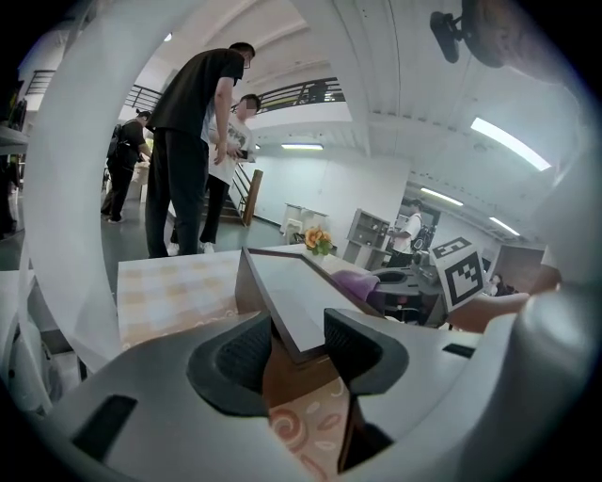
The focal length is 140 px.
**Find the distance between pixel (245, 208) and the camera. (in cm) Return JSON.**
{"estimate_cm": 297.5}

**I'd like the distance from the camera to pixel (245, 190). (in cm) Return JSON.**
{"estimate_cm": 323.9}

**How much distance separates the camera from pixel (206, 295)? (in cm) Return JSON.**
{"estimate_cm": 21.9}

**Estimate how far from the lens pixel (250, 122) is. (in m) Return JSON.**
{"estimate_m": 2.903}

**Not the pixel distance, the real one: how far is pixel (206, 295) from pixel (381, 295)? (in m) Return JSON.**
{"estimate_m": 0.281}

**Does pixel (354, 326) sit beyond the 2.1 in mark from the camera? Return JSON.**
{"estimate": true}

